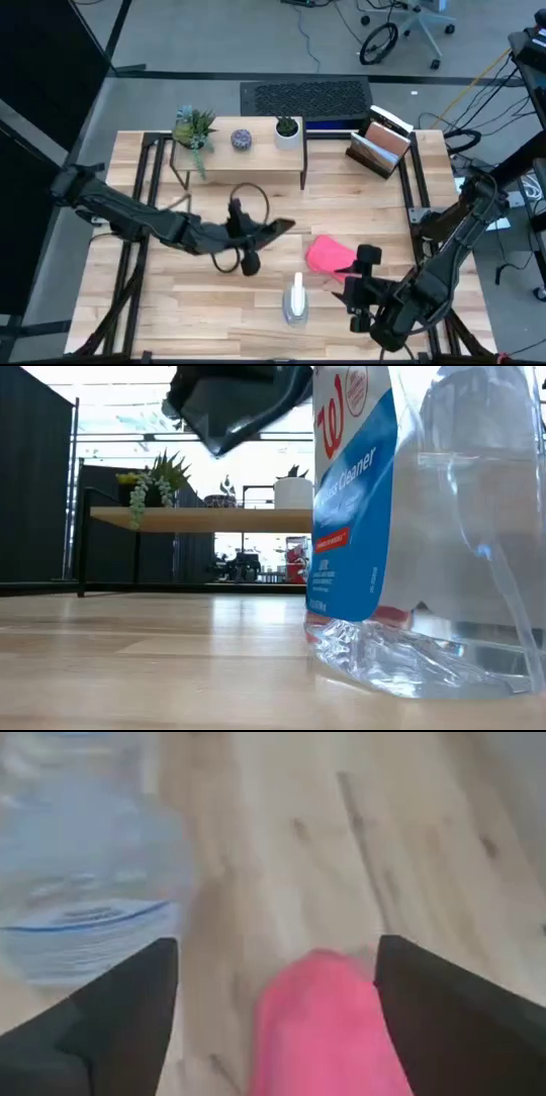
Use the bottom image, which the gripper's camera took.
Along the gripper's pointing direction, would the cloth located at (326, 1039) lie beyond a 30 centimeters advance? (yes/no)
No
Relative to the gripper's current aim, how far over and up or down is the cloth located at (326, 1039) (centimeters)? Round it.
Right 4 centimeters; down 14 centimeters
